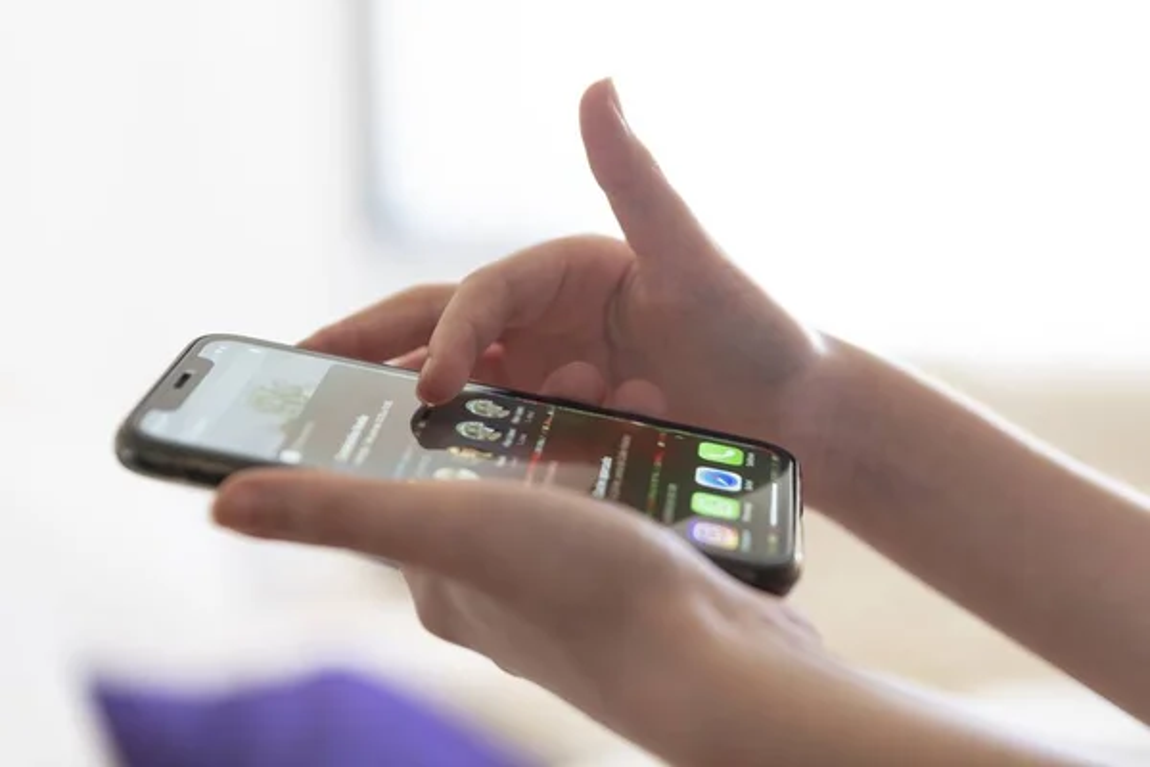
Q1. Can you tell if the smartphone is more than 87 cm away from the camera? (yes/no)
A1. no

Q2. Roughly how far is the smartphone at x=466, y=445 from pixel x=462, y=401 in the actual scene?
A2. 2.0 cm

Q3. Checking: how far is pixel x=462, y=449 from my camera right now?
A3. 39.0 cm

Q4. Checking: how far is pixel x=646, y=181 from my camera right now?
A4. 42.2 cm

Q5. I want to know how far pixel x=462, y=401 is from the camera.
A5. 41.1 cm

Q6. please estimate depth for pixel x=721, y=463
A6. 40.1 cm

